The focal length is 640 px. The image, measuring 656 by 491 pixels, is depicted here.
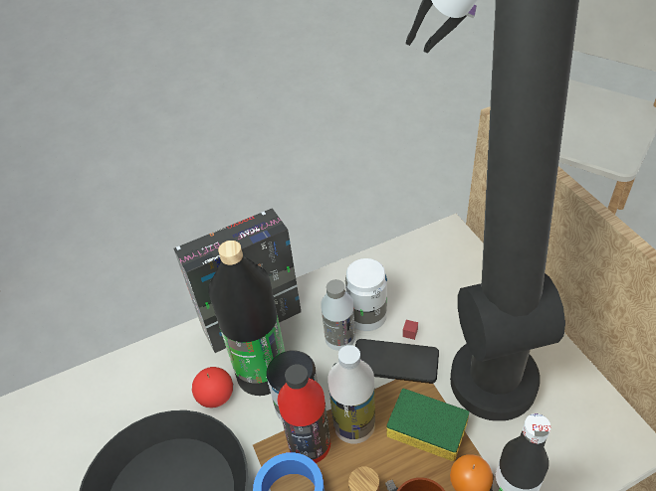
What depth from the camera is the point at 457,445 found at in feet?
3.058

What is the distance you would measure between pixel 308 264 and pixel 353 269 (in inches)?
47.71

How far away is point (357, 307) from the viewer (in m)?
1.077

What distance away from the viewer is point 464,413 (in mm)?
966

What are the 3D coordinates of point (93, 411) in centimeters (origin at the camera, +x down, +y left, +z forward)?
(27.2, 38.2, 105.8)

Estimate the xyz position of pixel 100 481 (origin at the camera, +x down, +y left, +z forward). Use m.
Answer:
(0.346, 0.333, 0.951)

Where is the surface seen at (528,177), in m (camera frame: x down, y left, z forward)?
(-0.078, -0.229, 0.718)

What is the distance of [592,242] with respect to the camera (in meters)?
0.996

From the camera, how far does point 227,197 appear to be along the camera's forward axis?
2542mm

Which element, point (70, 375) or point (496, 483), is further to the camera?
point (70, 375)

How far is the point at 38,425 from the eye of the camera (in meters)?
1.048

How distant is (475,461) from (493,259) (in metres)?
0.301

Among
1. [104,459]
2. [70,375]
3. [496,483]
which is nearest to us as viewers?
[496,483]

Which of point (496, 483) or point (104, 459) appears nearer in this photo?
point (496, 483)

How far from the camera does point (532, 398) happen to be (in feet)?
3.211

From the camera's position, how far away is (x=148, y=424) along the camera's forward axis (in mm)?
995

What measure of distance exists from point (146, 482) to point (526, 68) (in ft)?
2.574

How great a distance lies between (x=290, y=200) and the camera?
250.7cm

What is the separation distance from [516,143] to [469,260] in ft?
1.798

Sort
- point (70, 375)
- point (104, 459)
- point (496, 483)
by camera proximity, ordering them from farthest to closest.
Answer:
point (70, 375), point (104, 459), point (496, 483)

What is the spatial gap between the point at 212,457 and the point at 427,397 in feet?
1.127

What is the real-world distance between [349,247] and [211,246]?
134.5 cm

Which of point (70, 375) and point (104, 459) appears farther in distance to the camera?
point (70, 375)
